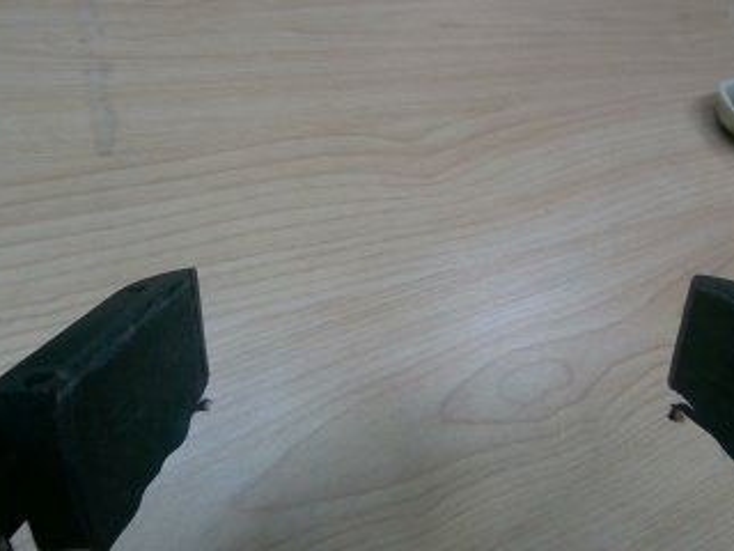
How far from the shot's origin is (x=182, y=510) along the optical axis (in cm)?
11.6

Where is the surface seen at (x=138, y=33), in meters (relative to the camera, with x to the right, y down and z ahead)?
(-0.116, -0.124, 0.259)

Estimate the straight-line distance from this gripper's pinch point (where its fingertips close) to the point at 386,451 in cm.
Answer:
4.2

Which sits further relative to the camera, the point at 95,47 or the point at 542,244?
the point at 95,47

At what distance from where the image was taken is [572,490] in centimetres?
12.6

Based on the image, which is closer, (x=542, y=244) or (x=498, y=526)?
(x=498, y=526)

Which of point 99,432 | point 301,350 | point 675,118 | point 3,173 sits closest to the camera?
point 99,432

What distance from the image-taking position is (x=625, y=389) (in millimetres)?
147

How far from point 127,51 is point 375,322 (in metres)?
0.193

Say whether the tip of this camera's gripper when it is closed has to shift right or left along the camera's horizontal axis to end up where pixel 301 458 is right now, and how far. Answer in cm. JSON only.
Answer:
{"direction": "left", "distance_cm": 3.2}

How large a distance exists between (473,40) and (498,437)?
24.6cm

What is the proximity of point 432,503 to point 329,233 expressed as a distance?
0.095 meters

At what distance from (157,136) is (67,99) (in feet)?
0.152

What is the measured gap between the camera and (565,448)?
5.23 inches

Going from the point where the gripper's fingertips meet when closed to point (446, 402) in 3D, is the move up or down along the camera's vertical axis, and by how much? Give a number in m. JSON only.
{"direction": "down", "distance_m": 0.028}

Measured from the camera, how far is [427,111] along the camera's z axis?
237mm

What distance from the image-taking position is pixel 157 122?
211mm

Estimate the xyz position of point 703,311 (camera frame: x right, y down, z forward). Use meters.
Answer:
(0.057, 0.006, 0.080)

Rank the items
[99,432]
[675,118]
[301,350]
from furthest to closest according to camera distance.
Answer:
[675,118], [301,350], [99,432]

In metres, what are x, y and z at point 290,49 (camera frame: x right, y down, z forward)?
(-0.040, -0.119, 0.263)

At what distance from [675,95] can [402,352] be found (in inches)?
9.66

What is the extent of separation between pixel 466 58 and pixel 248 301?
20.1 cm

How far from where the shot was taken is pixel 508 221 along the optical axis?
0.627ft

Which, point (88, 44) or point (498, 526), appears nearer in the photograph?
point (498, 526)

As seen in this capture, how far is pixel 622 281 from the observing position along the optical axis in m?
0.176

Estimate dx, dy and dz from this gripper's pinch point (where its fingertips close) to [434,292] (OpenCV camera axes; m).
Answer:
(0.007, -0.002, 0.052)

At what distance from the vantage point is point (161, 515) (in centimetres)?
11.5
